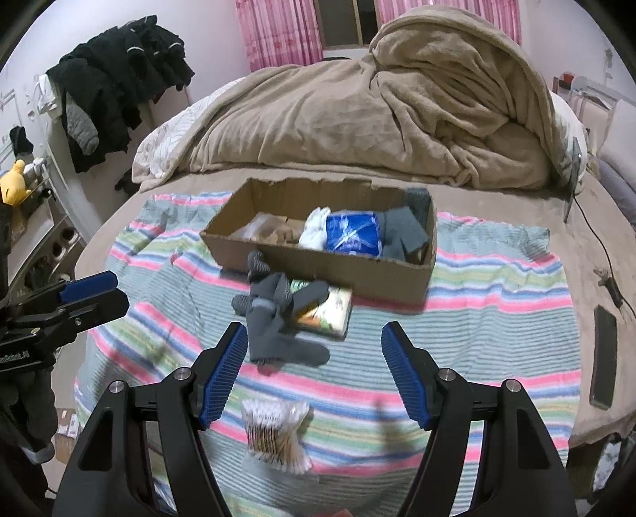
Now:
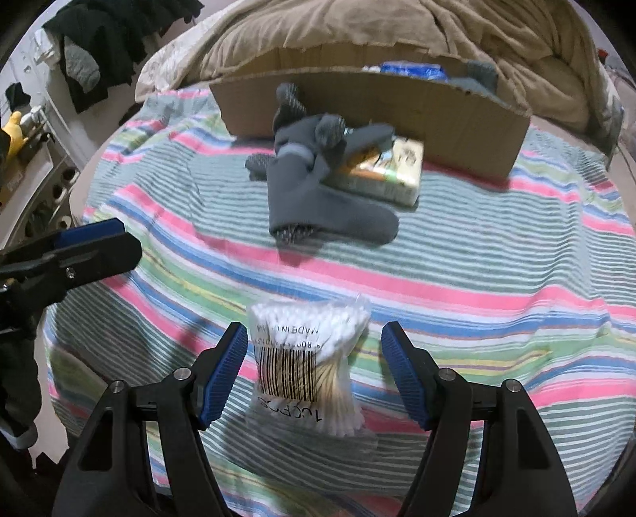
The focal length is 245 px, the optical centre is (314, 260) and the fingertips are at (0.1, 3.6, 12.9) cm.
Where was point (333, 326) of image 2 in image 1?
[287, 415]
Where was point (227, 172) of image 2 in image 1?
[219, 302]
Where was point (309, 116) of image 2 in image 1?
[272, 273]
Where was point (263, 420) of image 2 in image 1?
[251, 465]
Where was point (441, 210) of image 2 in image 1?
[363, 338]
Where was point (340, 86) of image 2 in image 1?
[292, 254]
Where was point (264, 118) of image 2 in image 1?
[242, 262]
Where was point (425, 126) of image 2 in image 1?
[353, 277]
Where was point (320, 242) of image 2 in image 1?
[281, 363]
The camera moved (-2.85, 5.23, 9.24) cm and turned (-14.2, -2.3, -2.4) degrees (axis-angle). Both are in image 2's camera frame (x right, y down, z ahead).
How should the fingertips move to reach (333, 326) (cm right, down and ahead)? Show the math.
In image 1: (287, 415)
Lens distortion: too large to triangulate
Depth ≈ 11.2 cm
Right of the camera = (x - centre x) * depth / focal length = (333 - 314) * 11.2 / 245 = 0.9 cm
Down from the camera = (y - centre y) * depth / focal length = (326 - 260) * 11.2 / 245 = 3.0 cm
From the fingertips = (right, down, depth) - fingertips = (0.9, 3.0, 11.2) - (0.1, 3.6, 12.9) = (0.8, -0.6, -1.7) cm
Is that point where the fingertips would close? yes
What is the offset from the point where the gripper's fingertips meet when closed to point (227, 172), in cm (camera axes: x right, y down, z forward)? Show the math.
In image 1: (219, 302)
Lens distortion: too large to triangulate
Depth ≈ 19.3 cm
Right of the camera ≈ -7.5 cm
Down from the camera ≈ -7.6 cm
From the fingertips = (right, down, depth) - fingertips = (-7.5, -7.6, 19.3) - (0.1, 3.6, 12.9) = (-7.6, -11.2, 6.4) cm
Is that point where the fingertips would close? no
